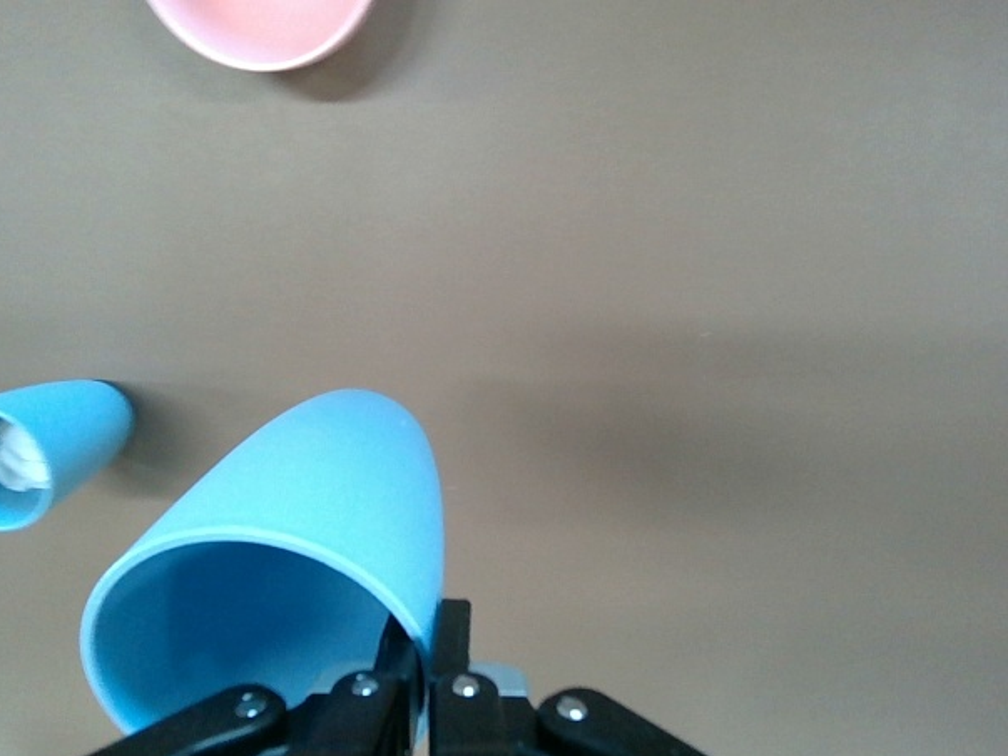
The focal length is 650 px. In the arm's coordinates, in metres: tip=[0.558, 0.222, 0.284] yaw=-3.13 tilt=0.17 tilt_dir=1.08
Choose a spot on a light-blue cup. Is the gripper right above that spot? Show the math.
Light-blue cup: at (269, 577)
Spot straight below the gripper: (491, 381)
Offset right in the picture ≈ -0.055 m
Offset up in the picture ≈ -0.002 m
Picture right, in the arm's axes = (cos(yaw), sin(yaw)) = (cos(-3.13), sin(-3.13)) = (-1.000, -0.012)
Picture up, in the arm's axes = (-sin(yaw), cos(yaw)) = (0.012, -1.000)
Move = offset right × picture right + offset up × picture up = -0.055 × (-1.000, -0.012) + (-0.002) × (0.012, -1.000) = (0.055, 0.003) m
Target = tip + move = (0.558, 0.222) + (0.055, 0.003) = (0.613, 0.225) m
Distance to move = √(0.055² + 0.003²) = 0.055 m
Lined up (within 0.02 m)? 0.055 ≥ 0.02, so no
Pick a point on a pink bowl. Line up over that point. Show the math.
Pink bowl: at (248, 34)
Spot straight below the gripper: (491, 381)
Offset right in the picture ≈ -0.135 m
Offset up in the picture ≈ 0.210 m
Picture right, in the arm's axes = (cos(yaw), sin(yaw)) = (cos(-3.13), sin(-3.13)) = (-1.000, -0.012)
Picture up, in the arm's axes = (-sin(yaw), cos(yaw)) = (0.012, -1.000)
Move = offset right × picture right + offset up × picture up = -0.135 × (-1.000, -0.012) + 0.210 × (0.012, -1.000) = (0.138, -0.208) m
Target = tip + move = (0.558, 0.222) + (0.138, -0.208) = (0.696, 0.014) m
Distance to move = √(0.138² + (-0.208)²) = 0.250 m
Lined up already (within 0.02 m)? 0.250 ≥ 0.02, so no
